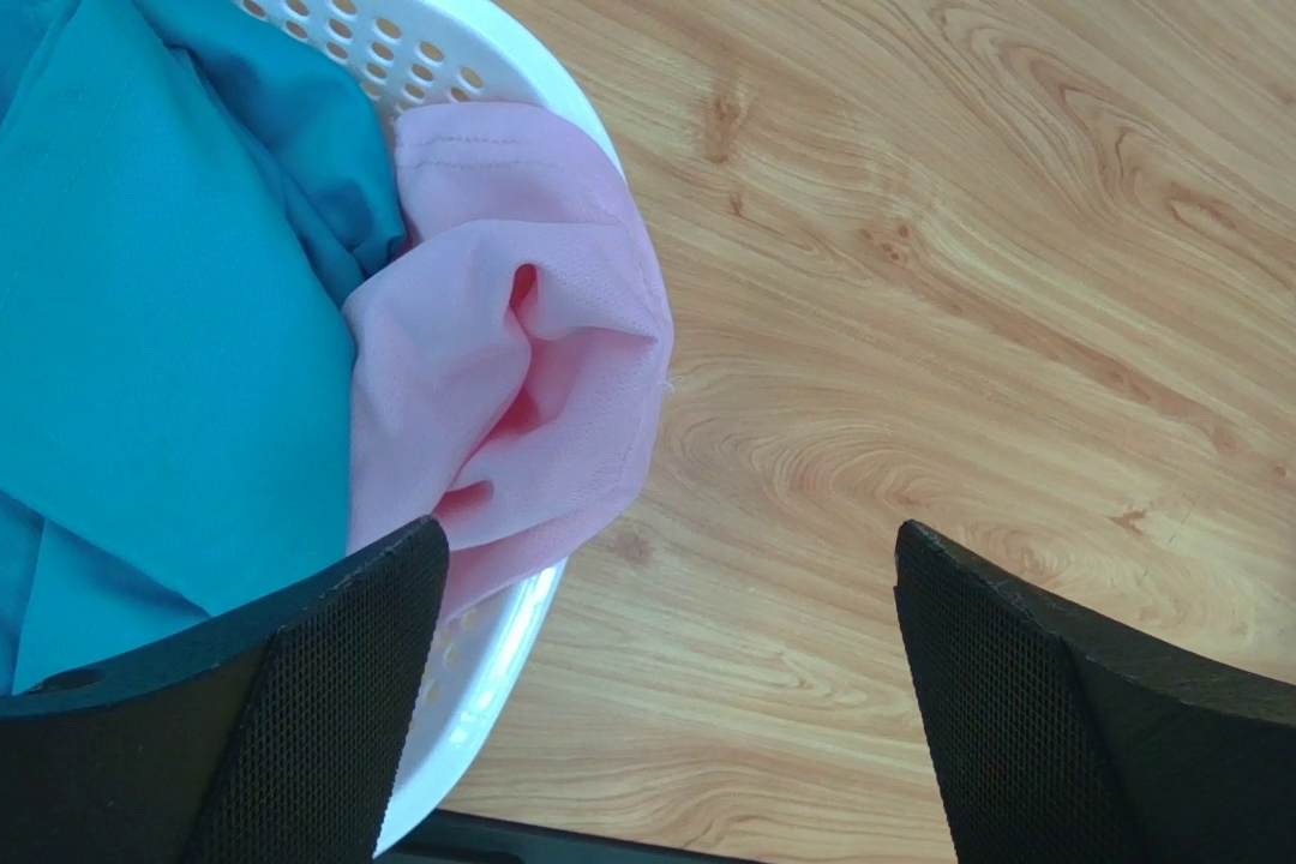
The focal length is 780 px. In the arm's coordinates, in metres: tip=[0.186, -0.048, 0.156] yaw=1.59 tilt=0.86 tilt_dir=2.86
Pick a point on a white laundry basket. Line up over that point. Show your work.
White laundry basket: pixel (499, 657)
Going straight down, the gripper lands at: (606, 502)
Error right in the image ≈ -0.025 m
Error up in the image ≈ -0.043 m
Image right, in the arm's axes = (cos(yaw), sin(yaw)) = (cos(1.59), sin(1.59)) = (-0.019, 1.000)
Image up, in the arm's axes = (-sin(yaw), cos(yaw)) = (-1.000, -0.019)
Move = error right × image right + error up × image up = -0.025 × (-0.019, 1.000) + (-0.043) × (-1.000, -0.019) = (0.043, -0.024) m
Target = tip + move = (0.186, -0.048) + (0.043, -0.024) = (0.229, -0.072) m
Length of the move = √(0.043² + (-0.024)²) = 0.049 m
Already lined up (within 0.02 m)? 0.049 ≥ 0.02, so no
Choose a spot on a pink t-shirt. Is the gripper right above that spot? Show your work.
Pink t-shirt: pixel (517, 388)
Going straight down, the gripper lands at: (606, 502)
Error right in the image ≈ -0.021 m
Error up in the image ≈ 0.028 m
Image right, in the arm's axes = (cos(yaw), sin(yaw)) = (cos(1.59), sin(1.59)) = (-0.019, 1.000)
Image up, in the arm's axes = (-sin(yaw), cos(yaw)) = (-1.000, -0.019)
Move = error right × image right + error up × image up = -0.021 × (-0.019, 1.000) + 0.028 × (-1.000, -0.019) = (-0.028, -0.022) m
Target = tip + move = (0.186, -0.048) + (-0.028, -0.022) = (0.158, -0.070) m
Length of the move = √((-0.028)² + (-0.022)²) = 0.036 m
Lined up (within 0.02 m)? 0.036 ≥ 0.02, so no
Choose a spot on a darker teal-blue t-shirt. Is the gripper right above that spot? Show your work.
Darker teal-blue t-shirt: pixel (112, 324)
Going straight down, the gripper lands at: (606, 502)
Error right in the image ≈ -0.113 m
Error up in the image ≈ 0.043 m
Image right, in the arm's axes = (cos(yaw), sin(yaw)) = (cos(1.59), sin(1.59)) = (-0.019, 1.000)
Image up, in the arm's axes = (-sin(yaw), cos(yaw)) = (-1.000, -0.019)
Move = error right × image right + error up × image up = -0.113 × (-0.019, 1.000) + 0.043 × (-1.000, -0.019) = (-0.041, -0.114) m
Target = tip + move = (0.186, -0.048) + (-0.041, -0.114) = (0.145, -0.162) m
Length of the move = √((-0.041)² + (-0.114)²) = 0.121 m
Lined up (within 0.02 m)? 0.121 ≥ 0.02, so no
